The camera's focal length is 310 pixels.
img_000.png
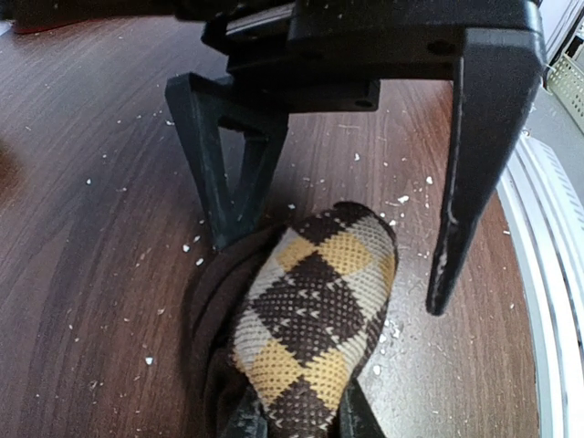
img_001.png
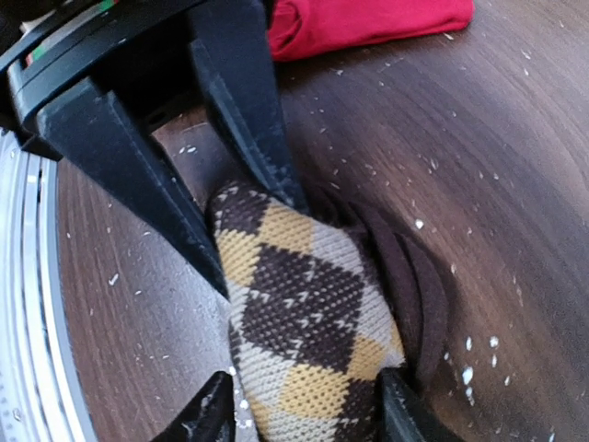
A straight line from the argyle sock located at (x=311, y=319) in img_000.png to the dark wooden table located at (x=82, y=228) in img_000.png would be 5.1 inches long.
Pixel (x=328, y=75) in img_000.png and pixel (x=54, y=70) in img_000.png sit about 11.5 inches from each other.
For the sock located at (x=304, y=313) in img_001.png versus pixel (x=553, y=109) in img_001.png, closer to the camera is the sock located at (x=304, y=313) in img_001.png.
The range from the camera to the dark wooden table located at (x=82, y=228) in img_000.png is 5.2 inches.
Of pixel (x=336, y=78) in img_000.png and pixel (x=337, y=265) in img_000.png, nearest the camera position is pixel (x=337, y=265) in img_000.png.
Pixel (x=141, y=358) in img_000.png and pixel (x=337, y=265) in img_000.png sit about 3.5 inches from each other.
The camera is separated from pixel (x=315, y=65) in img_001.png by 6.3 inches.
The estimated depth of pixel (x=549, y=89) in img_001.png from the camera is 4.6 inches.
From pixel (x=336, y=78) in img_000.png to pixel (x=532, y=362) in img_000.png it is 7.2 inches.
